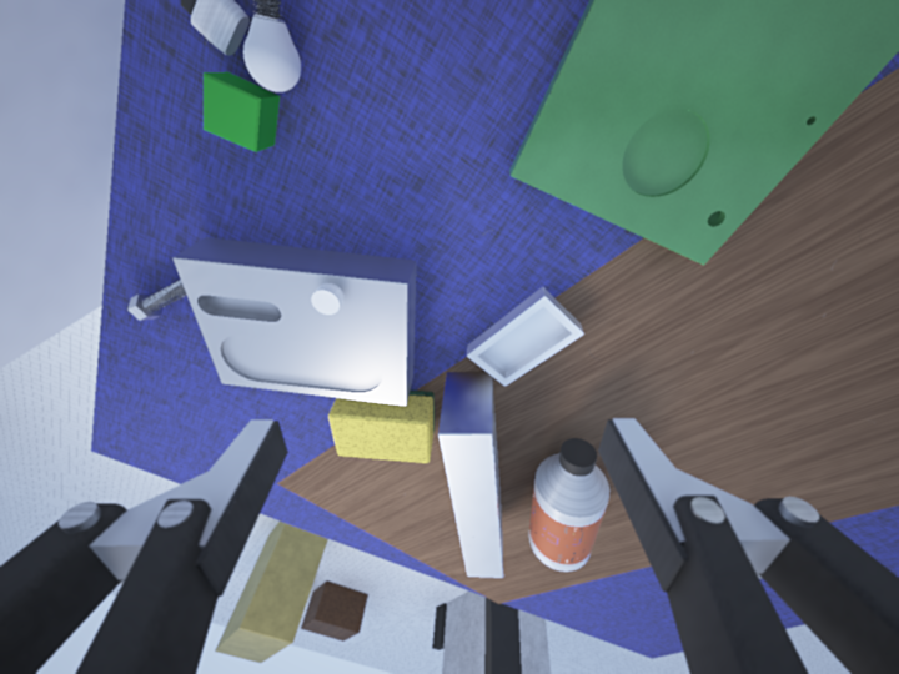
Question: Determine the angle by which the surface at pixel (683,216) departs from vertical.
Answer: ~90°.

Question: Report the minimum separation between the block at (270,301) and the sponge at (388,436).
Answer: ~0.015 m.

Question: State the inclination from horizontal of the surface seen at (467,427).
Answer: ~89°.

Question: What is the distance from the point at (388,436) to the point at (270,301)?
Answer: ~0.147 m.

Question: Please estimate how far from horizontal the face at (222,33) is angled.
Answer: ~4°.

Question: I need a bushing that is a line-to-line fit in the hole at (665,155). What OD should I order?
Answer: ~0.043 m.

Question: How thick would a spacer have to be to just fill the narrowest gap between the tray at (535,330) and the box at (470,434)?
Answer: ~0.004 m.

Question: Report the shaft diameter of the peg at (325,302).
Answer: ~0.018 m.

